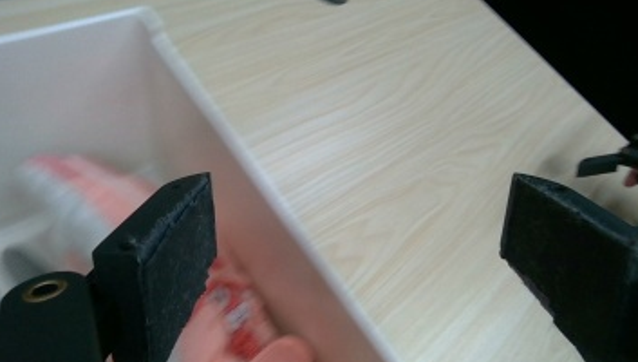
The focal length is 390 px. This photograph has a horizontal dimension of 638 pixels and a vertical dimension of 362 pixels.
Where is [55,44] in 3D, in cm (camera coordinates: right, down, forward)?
(-11.9, -6.2, 17.7)

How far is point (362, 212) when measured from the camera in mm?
353

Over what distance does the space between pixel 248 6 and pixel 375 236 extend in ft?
0.952

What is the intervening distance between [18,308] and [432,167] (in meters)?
0.384

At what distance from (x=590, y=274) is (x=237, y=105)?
1.097 feet

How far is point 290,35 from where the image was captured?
43.5cm

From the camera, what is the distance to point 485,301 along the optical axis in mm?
348

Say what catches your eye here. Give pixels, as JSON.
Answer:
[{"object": "pink cloths", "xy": [241, 315]}]

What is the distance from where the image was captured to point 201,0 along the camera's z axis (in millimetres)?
419

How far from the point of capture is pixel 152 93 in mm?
238

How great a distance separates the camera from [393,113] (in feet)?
1.396

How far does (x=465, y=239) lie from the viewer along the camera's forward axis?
373 mm

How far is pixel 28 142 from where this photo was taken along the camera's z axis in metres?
0.213

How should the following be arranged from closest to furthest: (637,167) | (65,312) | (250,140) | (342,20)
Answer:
(65,312)
(250,140)
(637,167)
(342,20)

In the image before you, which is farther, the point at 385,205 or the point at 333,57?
the point at 333,57

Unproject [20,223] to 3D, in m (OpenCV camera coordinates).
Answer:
(-0.198, 0.028, 0.263)

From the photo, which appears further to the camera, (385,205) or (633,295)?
(385,205)

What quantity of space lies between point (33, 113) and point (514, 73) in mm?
544
